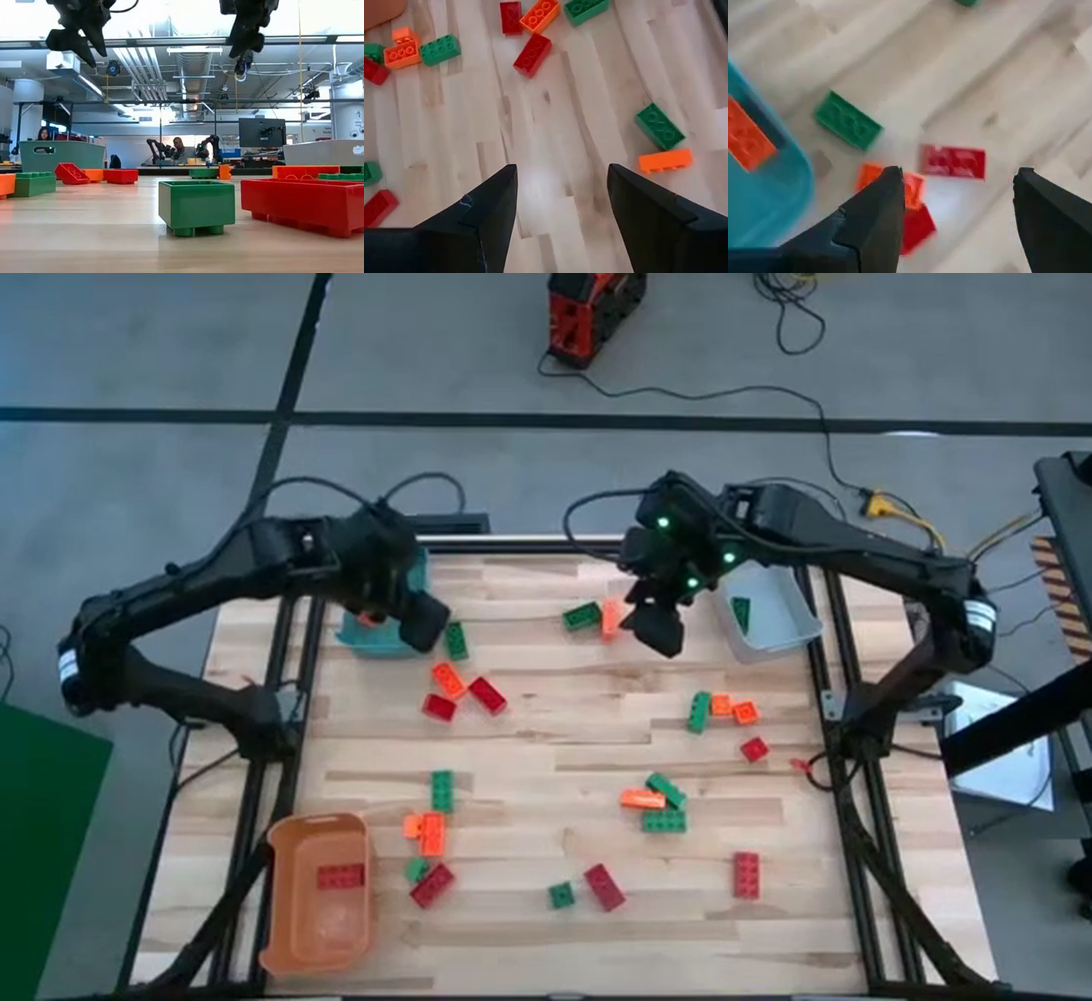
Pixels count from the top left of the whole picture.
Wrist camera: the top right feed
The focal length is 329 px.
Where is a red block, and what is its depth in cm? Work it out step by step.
Position in the image: (952, 161)
Endpoints: (951, 175), (954, 147)
Apparent size = sqrt((954 - 951)^2 + (175 - 147)^2) = 28 px
Physical size: about 3.0 cm
Depth = focal length * physical size / apparent size = 329 * 3.0 / 28 = 35.2 cm
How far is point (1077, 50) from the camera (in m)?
0.41
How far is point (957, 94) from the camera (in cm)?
37.0
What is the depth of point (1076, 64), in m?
0.41
